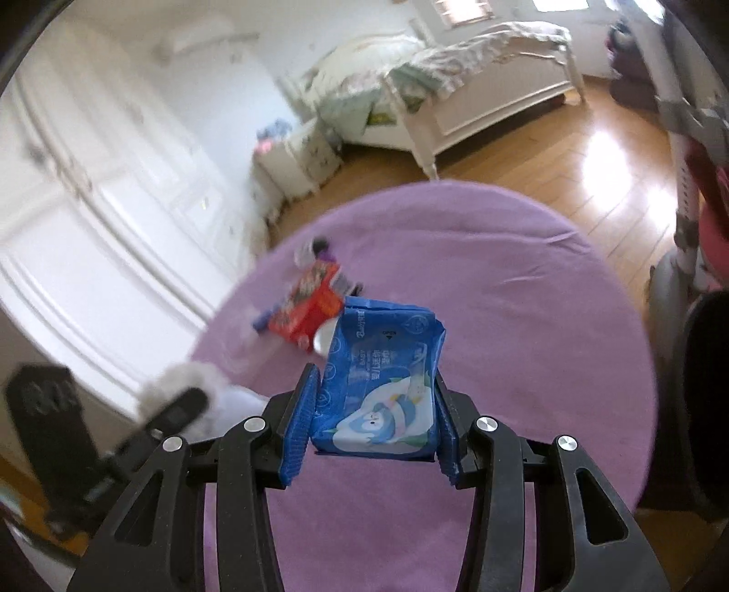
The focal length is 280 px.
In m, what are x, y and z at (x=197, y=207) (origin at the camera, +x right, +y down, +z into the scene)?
(-0.781, -0.457, 1.097)

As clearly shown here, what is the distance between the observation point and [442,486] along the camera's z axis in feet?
0.473

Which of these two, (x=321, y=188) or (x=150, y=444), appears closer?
(x=150, y=444)

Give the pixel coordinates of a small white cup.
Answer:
[324, 340]

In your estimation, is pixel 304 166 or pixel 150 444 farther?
pixel 304 166

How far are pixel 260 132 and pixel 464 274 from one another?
2851mm

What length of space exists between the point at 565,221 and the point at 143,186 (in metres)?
1.152

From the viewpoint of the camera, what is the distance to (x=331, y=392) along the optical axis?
107 mm

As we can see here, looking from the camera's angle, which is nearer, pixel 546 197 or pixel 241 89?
pixel 546 197

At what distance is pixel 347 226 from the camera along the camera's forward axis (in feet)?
1.341

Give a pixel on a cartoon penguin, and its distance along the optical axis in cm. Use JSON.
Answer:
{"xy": [374, 422], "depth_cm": 9.4}

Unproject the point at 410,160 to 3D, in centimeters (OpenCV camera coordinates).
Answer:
(33.7, -107.6, 187.3)

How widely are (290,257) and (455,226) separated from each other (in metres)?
0.272

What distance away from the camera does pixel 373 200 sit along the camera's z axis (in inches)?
16.34

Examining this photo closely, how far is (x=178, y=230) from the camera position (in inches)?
32.81

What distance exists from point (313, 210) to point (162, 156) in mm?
1297

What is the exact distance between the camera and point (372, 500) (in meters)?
0.159

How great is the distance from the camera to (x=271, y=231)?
90.26 inches

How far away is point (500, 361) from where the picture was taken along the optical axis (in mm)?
177
